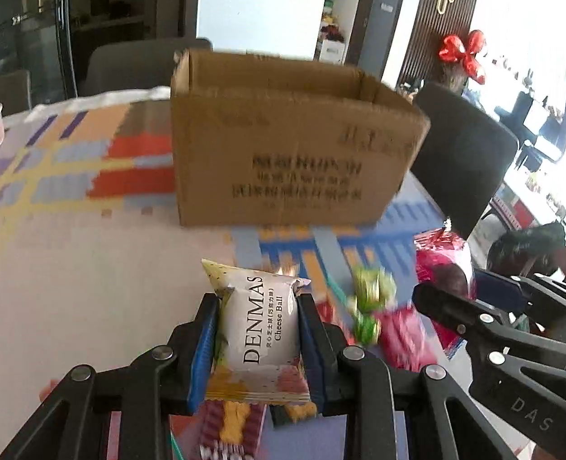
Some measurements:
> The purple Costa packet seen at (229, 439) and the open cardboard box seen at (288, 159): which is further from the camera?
That's the open cardboard box.
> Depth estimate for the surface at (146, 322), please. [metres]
Depth: 0.202 metres.
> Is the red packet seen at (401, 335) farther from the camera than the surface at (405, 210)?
No
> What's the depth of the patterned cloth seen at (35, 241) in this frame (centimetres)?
About 22.2 centimetres from the camera.
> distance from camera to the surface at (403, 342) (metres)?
It's about 0.215 metres away.
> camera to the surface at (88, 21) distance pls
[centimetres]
The camera is 196.2 centimetres from the surface at (88, 21).
